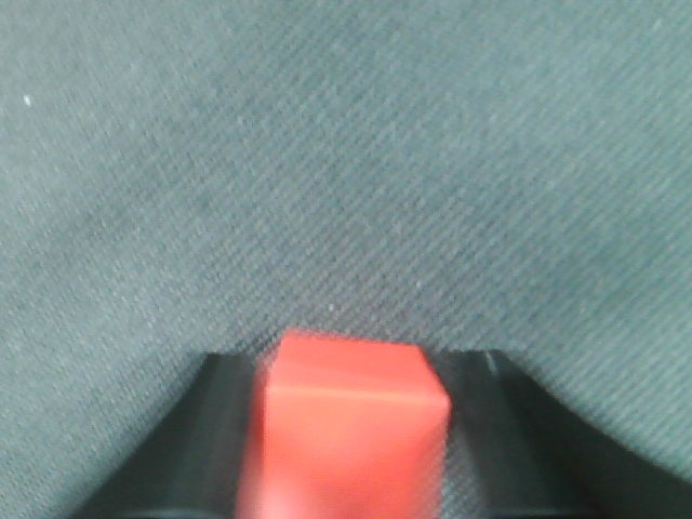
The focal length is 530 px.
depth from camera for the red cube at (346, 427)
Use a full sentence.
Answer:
The distance between the lens and the red cube at (346, 427) is 0.093 metres.
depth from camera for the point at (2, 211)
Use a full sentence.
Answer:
The distance between the lens and the point at (2, 211) is 0.132 metres.
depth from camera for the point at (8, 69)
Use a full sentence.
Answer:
The distance between the lens and the point at (8, 69) is 0.131 metres.
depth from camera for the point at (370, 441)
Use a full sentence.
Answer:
The distance between the lens and the point at (370, 441) is 0.094 metres.
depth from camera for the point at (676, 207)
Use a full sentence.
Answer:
The distance between the lens and the point at (676, 207) is 0.127 metres.
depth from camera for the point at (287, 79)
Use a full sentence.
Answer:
The distance between the lens and the point at (287, 79) is 0.129 metres.
